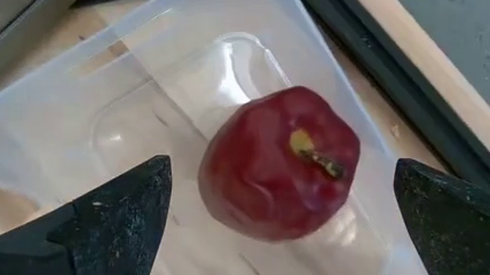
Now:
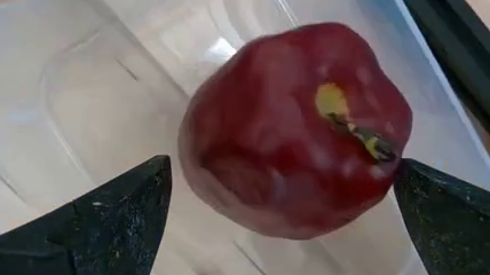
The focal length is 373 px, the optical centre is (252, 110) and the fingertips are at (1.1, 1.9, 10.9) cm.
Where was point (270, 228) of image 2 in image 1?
[269, 234]
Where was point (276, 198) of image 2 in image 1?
[270, 211]
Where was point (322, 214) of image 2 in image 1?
[302, 219]
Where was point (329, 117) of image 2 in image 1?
[300, 153]
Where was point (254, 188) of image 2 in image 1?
[258, 208]
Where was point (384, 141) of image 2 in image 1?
[338, 164]
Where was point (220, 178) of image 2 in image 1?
[236, 205]
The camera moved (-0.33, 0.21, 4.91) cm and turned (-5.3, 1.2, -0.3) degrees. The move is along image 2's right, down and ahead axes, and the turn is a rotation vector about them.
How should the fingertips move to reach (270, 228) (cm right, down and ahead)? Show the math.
In image 1: (269, 234)
Lens distortion: small
With the camera's turn undone = (269, 234) rotated by (5.3, -1.2, 0.3) degrees = (260, 197)
Disparity in y = 197 - 228 = -31 px
Pixels from centre = 197 - 110 = 87 px
Depth = (focal length * move down - pixels from centre * move ahead) / disparity = (373 * 0.21 - 87 * 4.91) / (-31) = (78.33 - 427.17) / (-31) = -348.84 / (-31) = 11.3 cm
Right of the camera = (x - centre x) * depth / focal length = (270 - 252) * 11.3 / 373 = 0.5 cm
Down from the camera = (y - centre y) * depth / focal length = (228 - 110) * 11.3 / 373 = 3.6 cm
Offset = (right, down, depth) - fingertips = (0.5, 3.6, 11.3) - (1.1, 1.9, 10.9) = (-0.6, 1.7, 0.4) cm
Between the fingers? maybe
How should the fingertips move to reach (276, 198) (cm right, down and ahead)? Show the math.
In image 1: (270, 211)
Lens distortion: small
With the camera's turn undone = (270, 211) rotated by (5.3, -1.2, 0.3) degrees = (261, 175)
Disparity in y = 175 - 198 = -23 px
Pixels from centre = 175 - 110 = 65 px
Depth = (focal length * move down - pixels from centre * move ahead) / disparity = (373 * 0.21 - 65 * 4.91) / (-23) = (78.33 - 319.15) / (-23) = -240.82 / (-23) = 10.5 cm
Right of the camera = (x - centre x) * depth / focal length = (276 - 252) * 10.5 / 373 = 0.7 cm
Down from the camera = (y - centre y) * depth / focal length = (198 - 110) * 10.5 / 373 = 2.5 cm
Offset = (right, down, depth) - fingertips = (0.7, 2.5, 10.5) - (1.1, 1.9, 10.9) = (-0.4, 0.6, -0.4) cm
Between the fingers? yes
